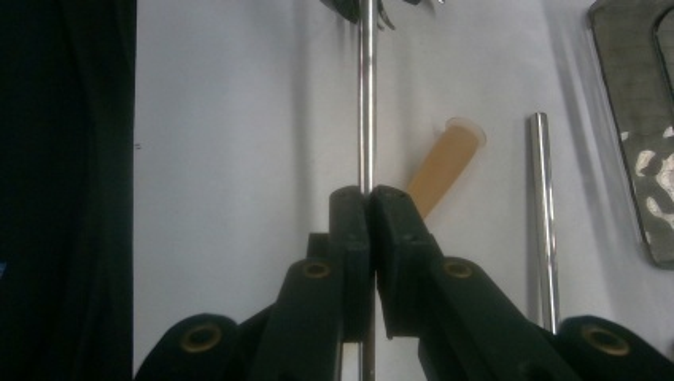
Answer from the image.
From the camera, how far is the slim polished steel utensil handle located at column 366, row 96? 3.8 inches
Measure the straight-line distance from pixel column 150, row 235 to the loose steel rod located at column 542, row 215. 7.3 inches
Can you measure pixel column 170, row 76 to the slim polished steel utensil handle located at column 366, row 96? 4.5 inches
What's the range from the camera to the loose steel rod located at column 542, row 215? 6.8 inches
